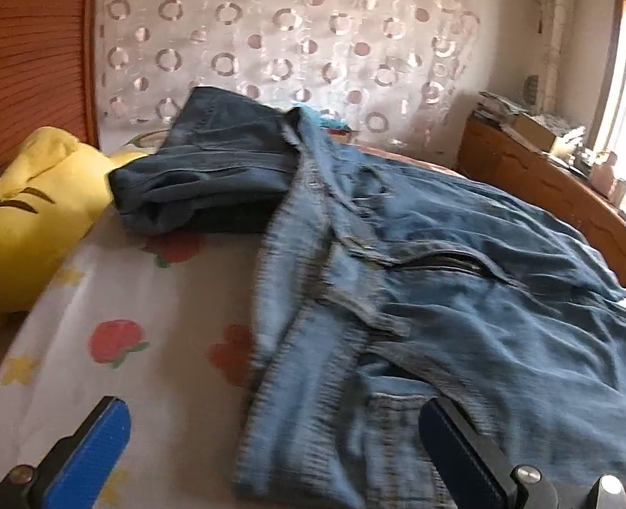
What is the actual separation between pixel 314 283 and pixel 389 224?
4.93 inches

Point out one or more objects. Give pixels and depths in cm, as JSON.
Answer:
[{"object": "bed", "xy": [144, 378], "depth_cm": 15.0}, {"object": "light-blue jeans", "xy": [419, 288], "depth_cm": 23.7}, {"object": "yellow pillow", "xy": [32, 221], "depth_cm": 34.9}]

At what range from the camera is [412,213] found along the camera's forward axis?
324 millimetres

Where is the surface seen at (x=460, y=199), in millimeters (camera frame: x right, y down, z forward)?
(191, -74, 414)

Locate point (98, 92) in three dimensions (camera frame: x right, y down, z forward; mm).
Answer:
(-1236, -1035, 1619)

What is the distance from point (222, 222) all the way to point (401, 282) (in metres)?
0.14

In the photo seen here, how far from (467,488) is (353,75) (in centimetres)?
213.7

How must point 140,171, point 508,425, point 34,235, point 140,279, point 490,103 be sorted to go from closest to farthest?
1. point 508,425
2. point 140,279
3. point 140,171
4. point 34,235
5. point 490,103

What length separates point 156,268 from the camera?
0.720ft

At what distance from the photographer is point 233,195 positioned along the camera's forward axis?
24.0 cm

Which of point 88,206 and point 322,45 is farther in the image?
point 322,45

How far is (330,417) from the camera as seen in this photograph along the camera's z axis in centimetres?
14.5

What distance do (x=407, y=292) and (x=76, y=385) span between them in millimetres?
212

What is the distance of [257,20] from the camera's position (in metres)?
1.59

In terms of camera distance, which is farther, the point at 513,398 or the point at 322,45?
the point at 322,45

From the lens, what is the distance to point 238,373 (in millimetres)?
166

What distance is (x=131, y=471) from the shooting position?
0.11 meters

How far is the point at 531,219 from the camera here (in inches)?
16.45
